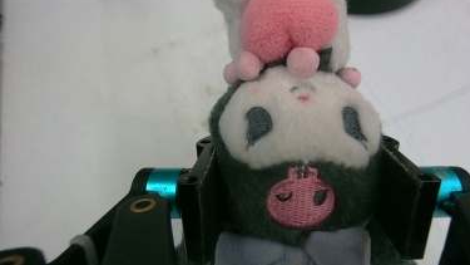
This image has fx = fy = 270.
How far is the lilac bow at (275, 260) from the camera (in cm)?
6.7
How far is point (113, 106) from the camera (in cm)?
23.2
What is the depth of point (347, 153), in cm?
6.3
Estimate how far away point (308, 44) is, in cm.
6.7
